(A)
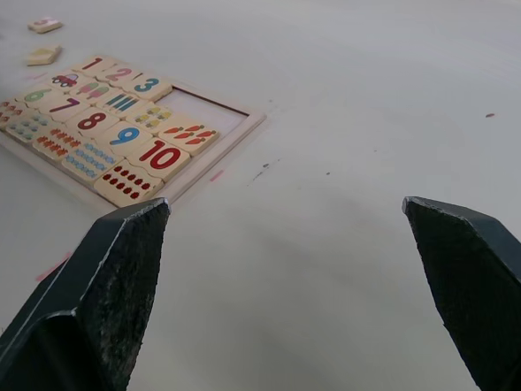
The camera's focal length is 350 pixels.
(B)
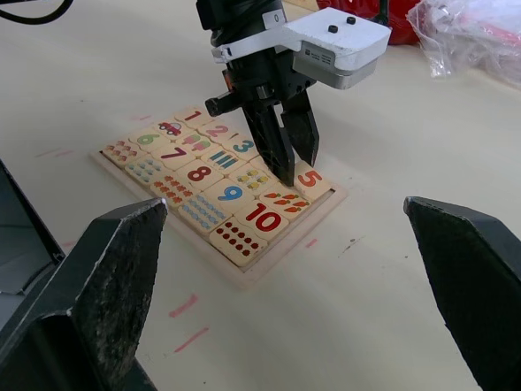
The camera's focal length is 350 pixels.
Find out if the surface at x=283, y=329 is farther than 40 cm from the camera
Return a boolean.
false
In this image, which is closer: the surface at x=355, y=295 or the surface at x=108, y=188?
surface at x=355, y=295
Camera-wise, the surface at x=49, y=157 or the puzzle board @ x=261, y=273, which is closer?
puzzle board @ x=261, y=273
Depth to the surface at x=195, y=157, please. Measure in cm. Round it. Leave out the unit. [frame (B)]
31
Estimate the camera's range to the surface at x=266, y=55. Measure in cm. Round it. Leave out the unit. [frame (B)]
23
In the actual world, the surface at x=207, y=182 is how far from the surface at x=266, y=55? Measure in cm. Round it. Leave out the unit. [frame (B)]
11
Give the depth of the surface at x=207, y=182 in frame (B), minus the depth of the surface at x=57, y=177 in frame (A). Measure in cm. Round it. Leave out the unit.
7
